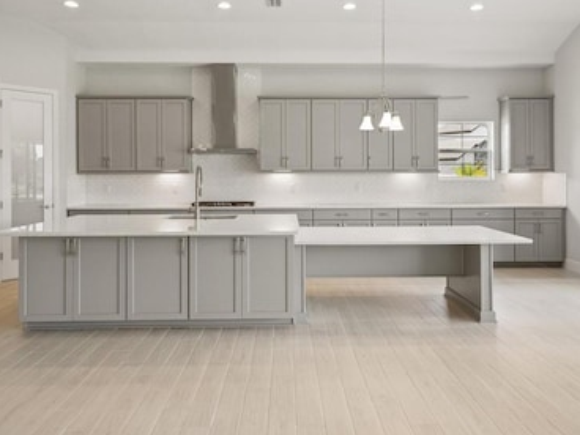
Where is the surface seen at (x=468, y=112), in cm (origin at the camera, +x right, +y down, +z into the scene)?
(269, -158, 793)

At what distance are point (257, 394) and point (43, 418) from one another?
115 cm

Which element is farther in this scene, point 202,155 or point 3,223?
point 202,155

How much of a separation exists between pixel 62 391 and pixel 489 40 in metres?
6.69

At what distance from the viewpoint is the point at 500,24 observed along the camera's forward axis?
6905 mm

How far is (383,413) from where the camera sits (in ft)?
9.66

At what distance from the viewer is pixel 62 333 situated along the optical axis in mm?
4455

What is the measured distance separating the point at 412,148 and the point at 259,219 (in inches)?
134

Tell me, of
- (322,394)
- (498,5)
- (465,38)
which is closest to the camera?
(322,394)

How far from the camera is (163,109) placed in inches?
297

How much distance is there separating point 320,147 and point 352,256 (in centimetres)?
294

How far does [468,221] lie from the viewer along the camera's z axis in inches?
294

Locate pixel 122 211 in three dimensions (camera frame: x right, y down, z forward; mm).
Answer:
(-2338, -90, 7502)

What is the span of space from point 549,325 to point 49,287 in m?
4.20

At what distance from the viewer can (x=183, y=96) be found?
7510 millimetres

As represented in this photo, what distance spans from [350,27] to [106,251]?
4.40 metres

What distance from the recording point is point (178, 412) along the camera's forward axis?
118 inches

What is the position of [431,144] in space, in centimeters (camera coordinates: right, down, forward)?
(203, -107, 765)

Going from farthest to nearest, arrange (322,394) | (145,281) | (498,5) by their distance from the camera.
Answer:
1. (498,5)
2. (145,281)
3. (322,394)

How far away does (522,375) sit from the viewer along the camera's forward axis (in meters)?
3.48

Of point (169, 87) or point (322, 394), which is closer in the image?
point (322, 394)

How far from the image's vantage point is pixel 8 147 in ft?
21.1

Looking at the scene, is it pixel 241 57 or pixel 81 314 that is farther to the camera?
pixel 241 57
